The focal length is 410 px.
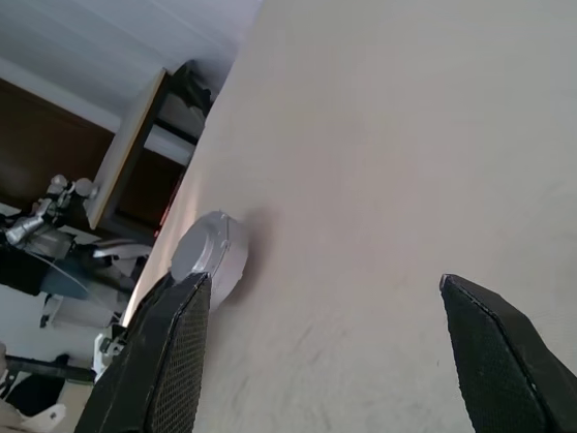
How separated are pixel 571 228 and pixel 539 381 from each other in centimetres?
11.3

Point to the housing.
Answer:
(208,252)

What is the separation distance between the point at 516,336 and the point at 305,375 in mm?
183

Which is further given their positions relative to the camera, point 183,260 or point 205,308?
point 183,260

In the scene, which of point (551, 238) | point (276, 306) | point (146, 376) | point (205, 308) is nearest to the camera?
point (146, 376)

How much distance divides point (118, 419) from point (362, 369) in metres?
0.169

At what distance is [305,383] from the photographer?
237 millimetres

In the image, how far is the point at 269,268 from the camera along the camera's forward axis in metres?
0.316

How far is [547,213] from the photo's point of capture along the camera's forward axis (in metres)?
0.165

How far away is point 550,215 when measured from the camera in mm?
164

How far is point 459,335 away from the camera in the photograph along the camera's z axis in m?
0.095

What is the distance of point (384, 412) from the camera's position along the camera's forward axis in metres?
0.189

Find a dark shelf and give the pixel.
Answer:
(152, 134)

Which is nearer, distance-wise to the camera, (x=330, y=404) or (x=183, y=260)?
(x=330, y=404)

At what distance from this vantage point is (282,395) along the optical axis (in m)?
0.249

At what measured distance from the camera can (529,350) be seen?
0.072 metres

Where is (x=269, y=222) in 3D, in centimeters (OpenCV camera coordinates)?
(-1.6, 0.5, 34.6)

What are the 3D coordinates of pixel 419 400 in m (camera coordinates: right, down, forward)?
(0.057, 0.081, 0.177)

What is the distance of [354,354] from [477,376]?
13.8cm
